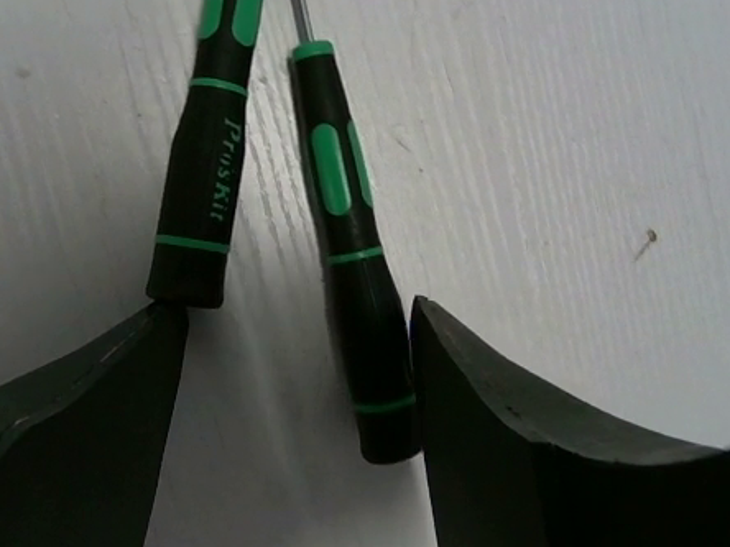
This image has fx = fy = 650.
In camera coordinates, the white table at <619, 40> has a depth of 173 mm.
From the viewpoint, pixel <543, 132> is farther than pixel <420, 413> by approximately 33 mm.
The depth of pixel <125, 455> is 105 mm.
From pixel <543, 132> to the white table at <619, 40> it is 34 mm.
